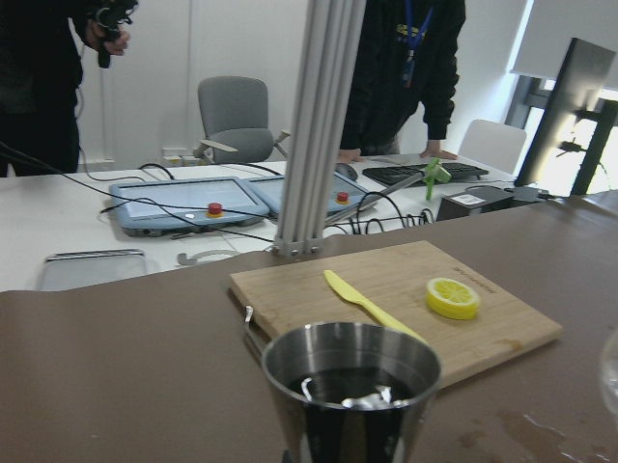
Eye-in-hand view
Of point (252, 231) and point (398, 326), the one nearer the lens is point (398, 326).
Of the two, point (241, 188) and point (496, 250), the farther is point (241, 188).
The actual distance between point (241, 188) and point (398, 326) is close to 67.2 centimetres.
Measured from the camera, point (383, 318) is 48.8 centimetres away.
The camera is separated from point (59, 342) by 42.1 centimetres.
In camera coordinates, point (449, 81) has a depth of 169.7 centimetres.
